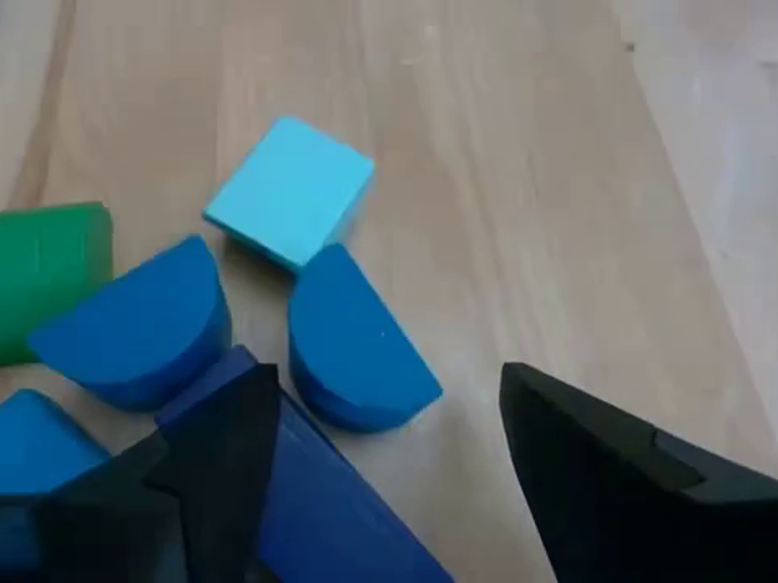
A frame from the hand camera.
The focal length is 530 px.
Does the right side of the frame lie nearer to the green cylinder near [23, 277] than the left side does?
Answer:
No
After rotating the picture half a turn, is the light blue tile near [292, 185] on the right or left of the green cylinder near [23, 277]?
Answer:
Left
